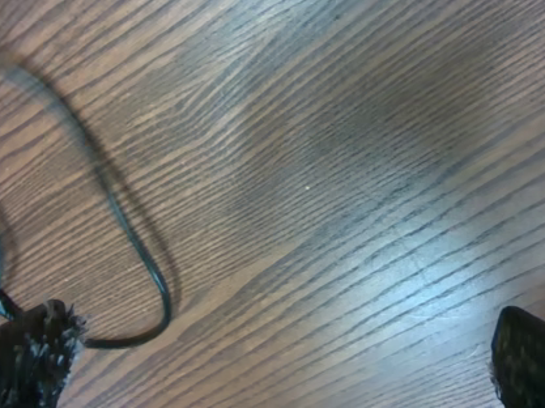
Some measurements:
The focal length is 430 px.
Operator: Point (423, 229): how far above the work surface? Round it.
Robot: Approximately 0.00 m
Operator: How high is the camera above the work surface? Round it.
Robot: Approximately 0.19 m
